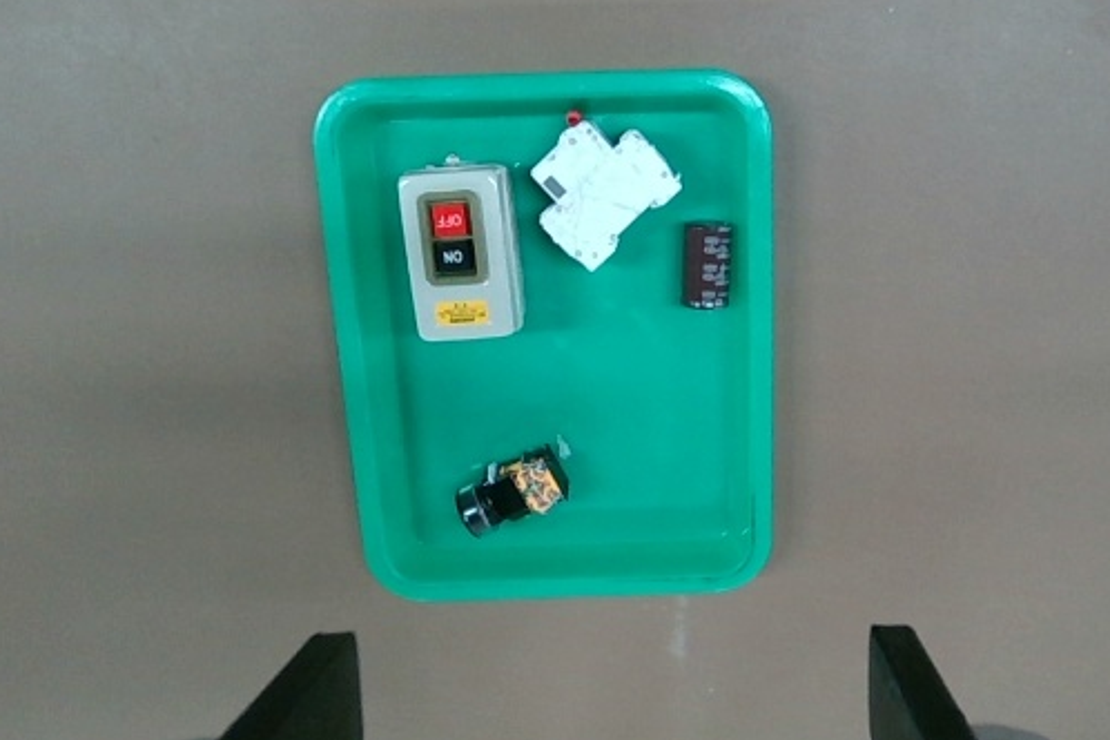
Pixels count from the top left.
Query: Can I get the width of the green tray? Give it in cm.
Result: 26.3 cm
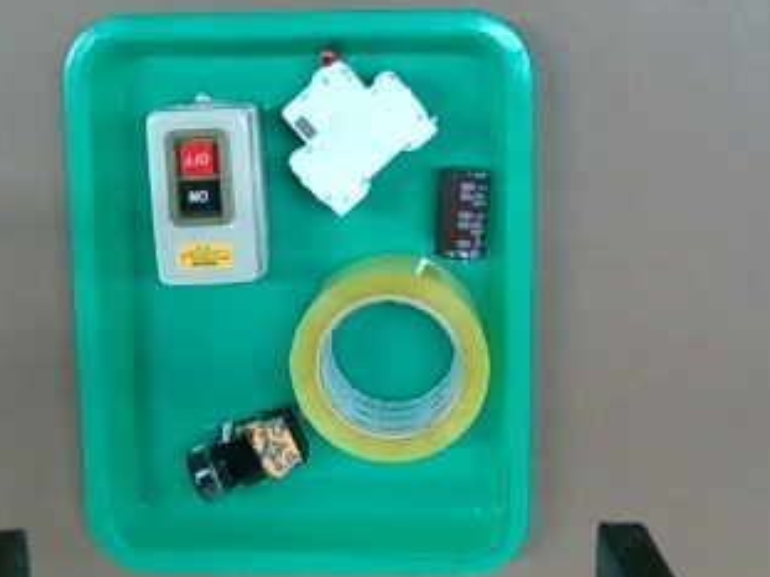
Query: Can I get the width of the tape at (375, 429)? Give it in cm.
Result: 10.9 cm
